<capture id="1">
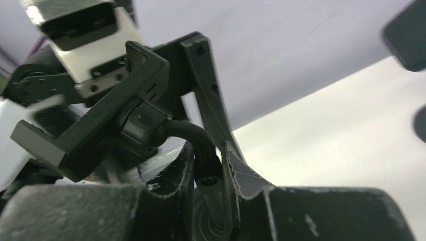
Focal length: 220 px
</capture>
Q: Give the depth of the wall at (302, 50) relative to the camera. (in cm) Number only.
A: 57.8
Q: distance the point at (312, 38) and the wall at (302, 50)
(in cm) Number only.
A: 3.7
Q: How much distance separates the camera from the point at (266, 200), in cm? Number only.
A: 3.5
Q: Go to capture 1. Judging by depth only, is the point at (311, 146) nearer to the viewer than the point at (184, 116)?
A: no
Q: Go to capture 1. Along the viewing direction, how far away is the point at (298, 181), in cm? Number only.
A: 46.9
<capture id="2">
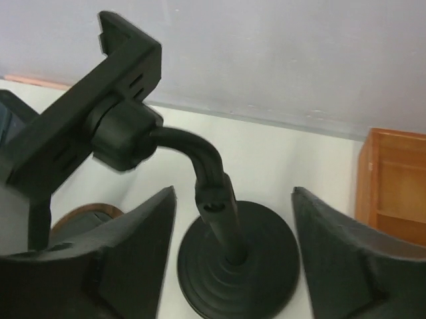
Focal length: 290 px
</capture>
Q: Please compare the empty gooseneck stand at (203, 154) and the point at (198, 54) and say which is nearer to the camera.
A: empty gooseneck stand at (203, 154)
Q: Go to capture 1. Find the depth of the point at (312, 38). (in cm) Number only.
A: 55.7
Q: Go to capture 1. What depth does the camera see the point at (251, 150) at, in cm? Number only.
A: 59.1
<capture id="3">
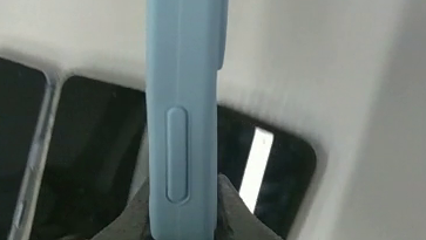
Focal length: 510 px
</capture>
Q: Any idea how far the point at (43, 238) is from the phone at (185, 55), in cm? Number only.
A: 26.9
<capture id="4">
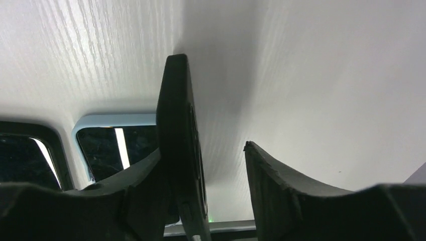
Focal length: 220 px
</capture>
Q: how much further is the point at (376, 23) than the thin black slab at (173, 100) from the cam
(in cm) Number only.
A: 4.9
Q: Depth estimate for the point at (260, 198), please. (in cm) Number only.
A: 10.5
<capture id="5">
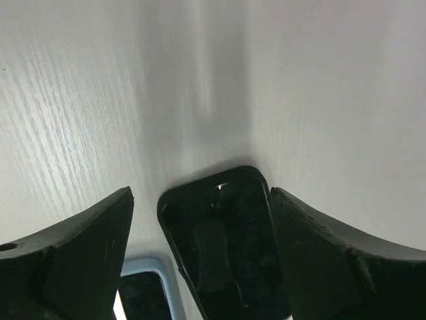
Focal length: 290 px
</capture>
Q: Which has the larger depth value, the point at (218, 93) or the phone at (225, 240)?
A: phone at (225, 240)
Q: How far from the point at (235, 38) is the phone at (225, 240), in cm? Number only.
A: 13.2
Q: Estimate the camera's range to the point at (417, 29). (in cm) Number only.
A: 18.1
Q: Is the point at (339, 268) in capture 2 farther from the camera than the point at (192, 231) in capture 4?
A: no
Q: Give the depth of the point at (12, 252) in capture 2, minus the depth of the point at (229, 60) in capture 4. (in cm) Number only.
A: 7.2
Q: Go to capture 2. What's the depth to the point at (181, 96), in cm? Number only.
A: 39.0
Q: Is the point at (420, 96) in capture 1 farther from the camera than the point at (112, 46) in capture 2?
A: yes
